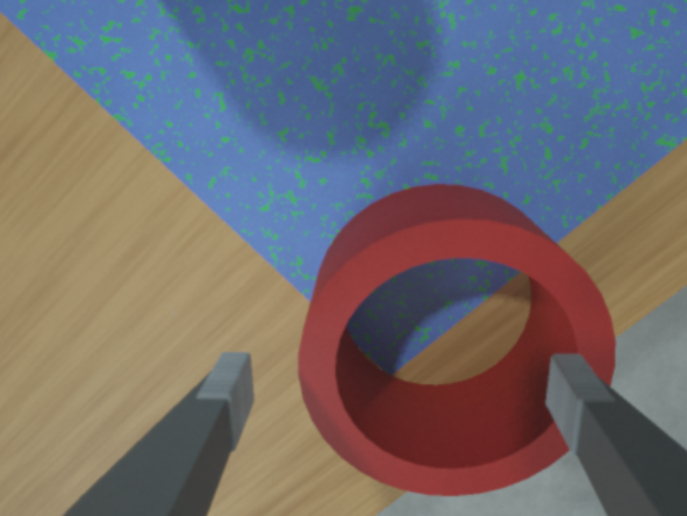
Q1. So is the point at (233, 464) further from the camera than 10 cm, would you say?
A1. Yep.

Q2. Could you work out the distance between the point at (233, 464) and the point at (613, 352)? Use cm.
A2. 17.0

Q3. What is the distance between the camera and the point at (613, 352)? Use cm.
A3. 15.3

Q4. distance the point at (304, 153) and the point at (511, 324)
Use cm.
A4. 10.8

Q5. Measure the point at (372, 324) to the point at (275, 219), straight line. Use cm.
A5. 5.8

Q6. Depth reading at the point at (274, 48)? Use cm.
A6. 17.2

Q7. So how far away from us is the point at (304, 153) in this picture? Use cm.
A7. 18.4

